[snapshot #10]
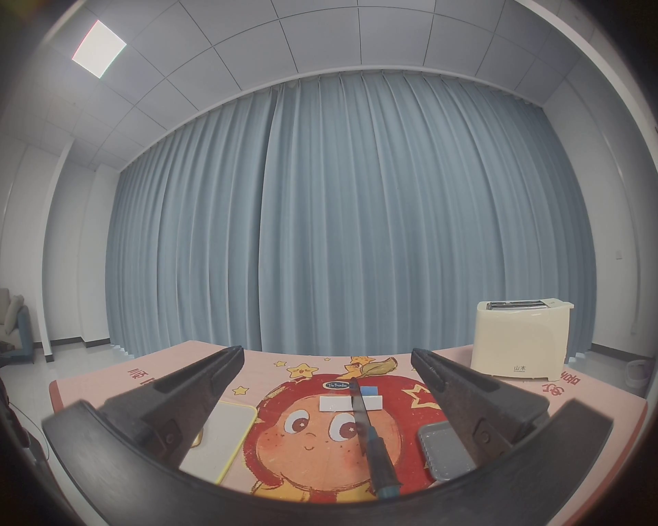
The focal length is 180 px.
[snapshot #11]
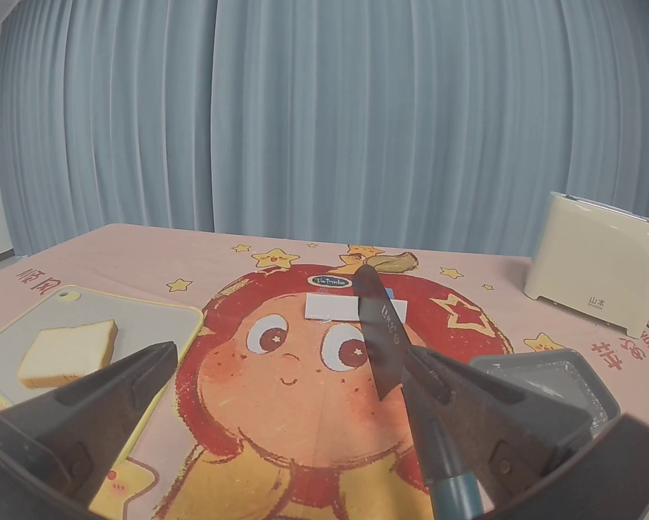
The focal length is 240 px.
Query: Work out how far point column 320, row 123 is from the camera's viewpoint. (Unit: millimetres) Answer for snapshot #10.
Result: 1123
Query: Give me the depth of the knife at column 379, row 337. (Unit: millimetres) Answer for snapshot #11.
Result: 209
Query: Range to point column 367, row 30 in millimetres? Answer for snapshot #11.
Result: 659
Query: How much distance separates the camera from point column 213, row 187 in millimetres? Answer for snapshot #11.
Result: 922
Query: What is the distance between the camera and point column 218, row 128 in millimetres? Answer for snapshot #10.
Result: 1333
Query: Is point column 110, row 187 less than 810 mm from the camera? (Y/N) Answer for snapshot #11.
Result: N.
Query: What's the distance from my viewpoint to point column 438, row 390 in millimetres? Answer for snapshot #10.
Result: 68
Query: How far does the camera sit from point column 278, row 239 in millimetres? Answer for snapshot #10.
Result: 1117
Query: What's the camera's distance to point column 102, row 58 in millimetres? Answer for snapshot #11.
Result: 699
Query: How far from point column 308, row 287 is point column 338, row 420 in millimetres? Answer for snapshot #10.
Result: 859
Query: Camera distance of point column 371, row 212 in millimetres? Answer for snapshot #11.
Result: 963
